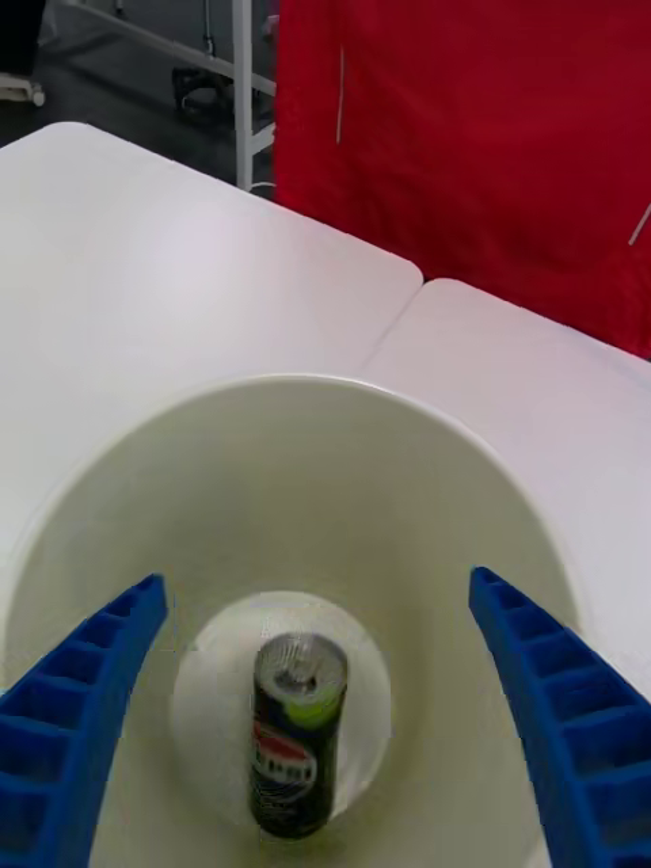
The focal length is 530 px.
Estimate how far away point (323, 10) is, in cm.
57.1
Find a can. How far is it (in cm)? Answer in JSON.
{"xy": [296, 733], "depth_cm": 28.5}
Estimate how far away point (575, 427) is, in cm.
53.5
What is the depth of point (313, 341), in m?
0.57
